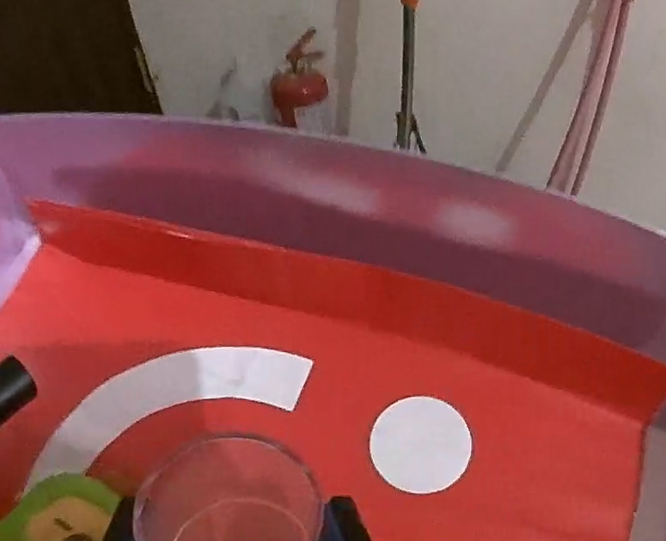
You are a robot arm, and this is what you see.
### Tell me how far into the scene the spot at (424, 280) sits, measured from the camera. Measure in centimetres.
About 16.2 centimetres.

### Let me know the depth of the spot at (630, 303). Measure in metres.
About 0.146 metres.

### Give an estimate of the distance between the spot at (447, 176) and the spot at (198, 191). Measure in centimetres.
About 8.4 centimetres.

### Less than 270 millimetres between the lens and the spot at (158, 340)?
Yes.

